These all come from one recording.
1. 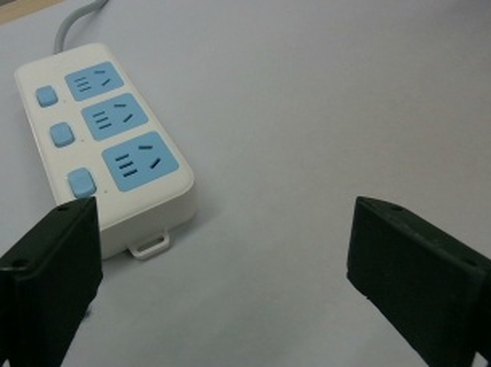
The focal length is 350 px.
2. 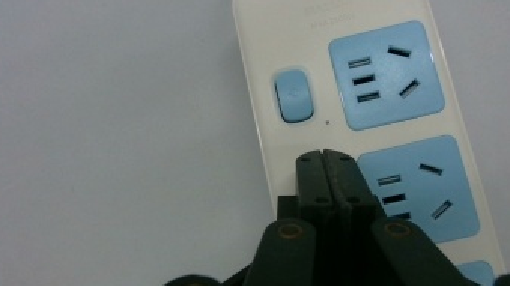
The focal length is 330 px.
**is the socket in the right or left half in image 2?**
right

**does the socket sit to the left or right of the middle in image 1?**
left

